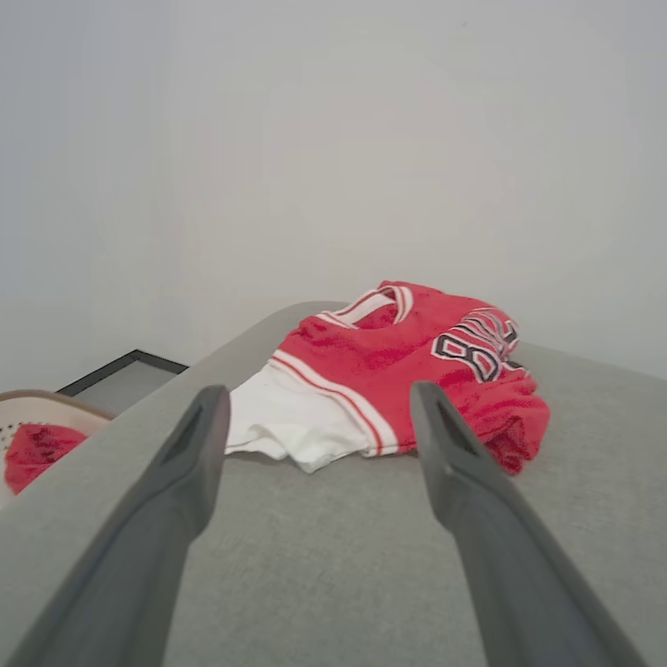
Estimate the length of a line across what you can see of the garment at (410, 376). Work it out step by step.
Actual size ≈ 22.6 cm
Edge pixels: (253, 376), (530, 377)
Apparent size = √((530 − 253)² + (377 − 376)²) = 277 px
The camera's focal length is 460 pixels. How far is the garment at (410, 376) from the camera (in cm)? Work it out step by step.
Distance from the camera = focal length × actual size / apparent size = 460 × 22.6 / 277 = 37.5 cm
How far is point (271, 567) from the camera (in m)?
0.244
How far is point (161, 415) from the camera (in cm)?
36.2
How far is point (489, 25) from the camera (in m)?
0.578
